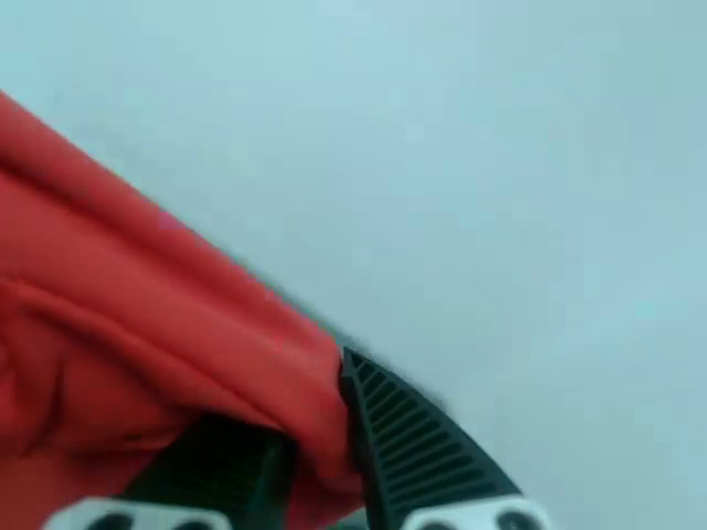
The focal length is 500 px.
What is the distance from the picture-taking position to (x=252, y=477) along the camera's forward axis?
86 mm

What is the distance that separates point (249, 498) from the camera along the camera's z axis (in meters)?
0.082

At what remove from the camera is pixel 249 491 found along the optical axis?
8.3 centimetres

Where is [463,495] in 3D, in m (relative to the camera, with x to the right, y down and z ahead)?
(0.016, 0.038, 0.082)

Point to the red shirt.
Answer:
(133, 320)

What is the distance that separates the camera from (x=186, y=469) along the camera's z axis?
0.281ft

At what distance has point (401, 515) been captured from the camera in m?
0.079

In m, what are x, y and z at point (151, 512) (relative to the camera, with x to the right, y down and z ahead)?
(-0.031, 0.036, 0.072)

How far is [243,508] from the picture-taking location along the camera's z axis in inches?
3.14

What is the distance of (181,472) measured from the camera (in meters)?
0.085

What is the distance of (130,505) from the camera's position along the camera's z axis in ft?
0.240
